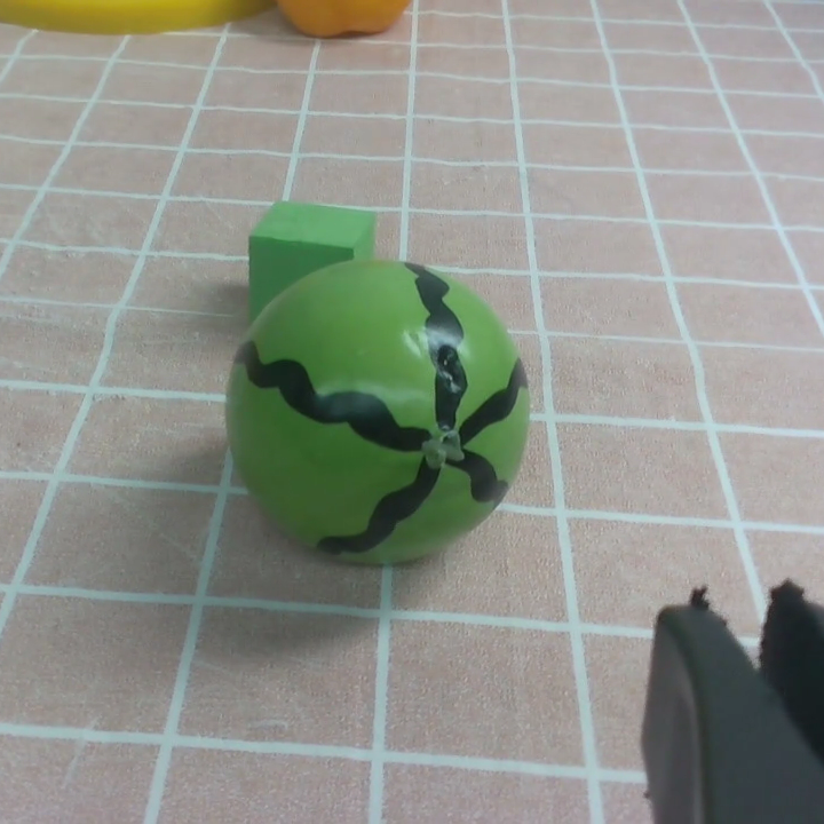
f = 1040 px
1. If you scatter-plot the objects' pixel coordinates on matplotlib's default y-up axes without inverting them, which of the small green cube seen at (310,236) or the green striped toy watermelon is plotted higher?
the green striped toy watermelon
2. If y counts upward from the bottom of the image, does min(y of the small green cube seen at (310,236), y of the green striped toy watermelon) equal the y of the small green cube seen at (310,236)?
no
